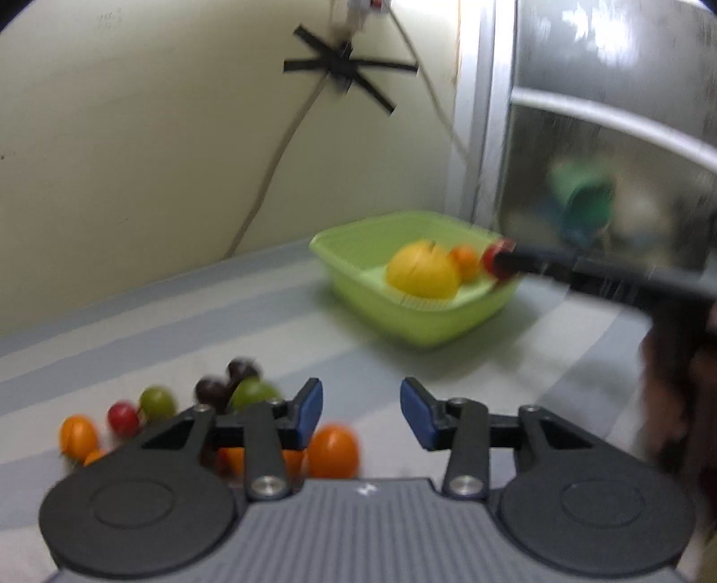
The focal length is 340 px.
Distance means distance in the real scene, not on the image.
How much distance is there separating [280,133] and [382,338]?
30.8 cm

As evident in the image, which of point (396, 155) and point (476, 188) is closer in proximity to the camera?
point (396, 155)

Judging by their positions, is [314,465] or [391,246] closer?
[314,465]

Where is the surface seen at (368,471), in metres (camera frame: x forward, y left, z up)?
(0.173, 0.000, -0.092)

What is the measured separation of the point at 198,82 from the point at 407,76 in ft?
1.078

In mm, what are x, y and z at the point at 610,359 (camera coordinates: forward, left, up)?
(253, -230, -49)

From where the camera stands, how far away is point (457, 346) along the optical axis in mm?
268

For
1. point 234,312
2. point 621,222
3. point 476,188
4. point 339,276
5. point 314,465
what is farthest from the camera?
point 476,188

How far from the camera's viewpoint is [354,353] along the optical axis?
0.260 meters

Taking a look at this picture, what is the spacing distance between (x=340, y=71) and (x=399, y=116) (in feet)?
0.448

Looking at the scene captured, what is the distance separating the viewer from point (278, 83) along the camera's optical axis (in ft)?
1.146

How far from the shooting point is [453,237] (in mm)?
374

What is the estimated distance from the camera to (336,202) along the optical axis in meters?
0.497

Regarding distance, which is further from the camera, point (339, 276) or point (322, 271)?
point (322, 271)

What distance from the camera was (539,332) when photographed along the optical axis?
0.287 m

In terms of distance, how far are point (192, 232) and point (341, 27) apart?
344mm

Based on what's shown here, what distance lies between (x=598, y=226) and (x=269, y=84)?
550 millimetres

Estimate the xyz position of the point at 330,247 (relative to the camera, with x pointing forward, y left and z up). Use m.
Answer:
(0.336, 0.038, 0.062)

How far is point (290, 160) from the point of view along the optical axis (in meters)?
0.418

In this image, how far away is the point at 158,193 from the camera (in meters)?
0.330

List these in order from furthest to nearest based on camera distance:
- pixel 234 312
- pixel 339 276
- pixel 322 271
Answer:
1. pixel 322 271
2. pixel 234 312
3. pixel 339 276

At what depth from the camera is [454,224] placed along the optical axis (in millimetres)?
369

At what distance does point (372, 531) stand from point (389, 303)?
7.51 inches
